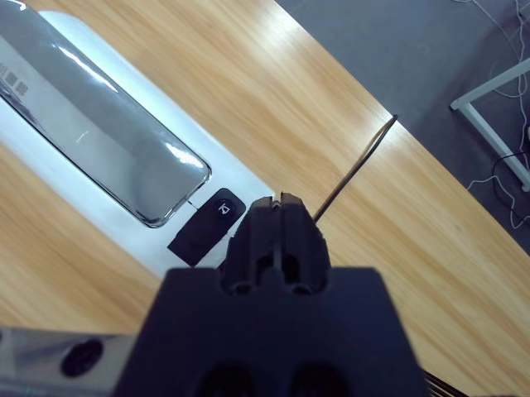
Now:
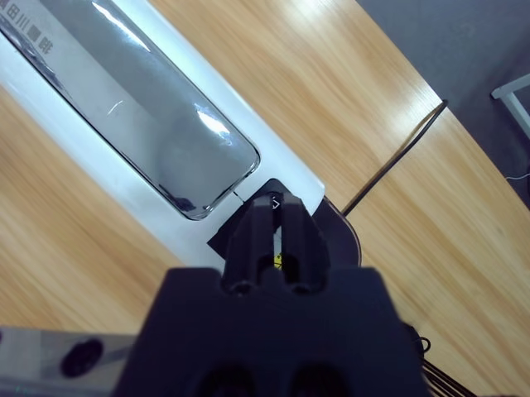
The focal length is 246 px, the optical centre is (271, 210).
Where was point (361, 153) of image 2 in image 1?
[324, 166]
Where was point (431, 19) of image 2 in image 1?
[389, 42]
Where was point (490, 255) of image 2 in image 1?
[452, 251]
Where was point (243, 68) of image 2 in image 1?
[211, 96]
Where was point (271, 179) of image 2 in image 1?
[221, 188]
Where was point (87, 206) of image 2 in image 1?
[64, 232]
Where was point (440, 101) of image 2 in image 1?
[391, 116]
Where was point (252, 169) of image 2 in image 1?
[204, 181]
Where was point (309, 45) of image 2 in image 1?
[269, 73]
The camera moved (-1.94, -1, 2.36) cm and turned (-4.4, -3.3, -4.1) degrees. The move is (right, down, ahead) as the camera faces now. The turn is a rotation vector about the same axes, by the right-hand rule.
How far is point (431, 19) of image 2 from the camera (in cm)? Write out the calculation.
Same point in image 1: (389, 42)
Lens distortion: too large to triangulate
Estimated depth ~ 126.6 cm
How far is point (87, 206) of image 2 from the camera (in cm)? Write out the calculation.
Same point in image 1: (64, 232)
Lens distortion: small
Without the rotation = (64, 232) rotated by (4.4, 3.3, 4.1) degrees = (87, 199)
Parallax in y = 199 - 206 = -7 px, too small to triangulate
Estimated depth ~ 30.7 cm
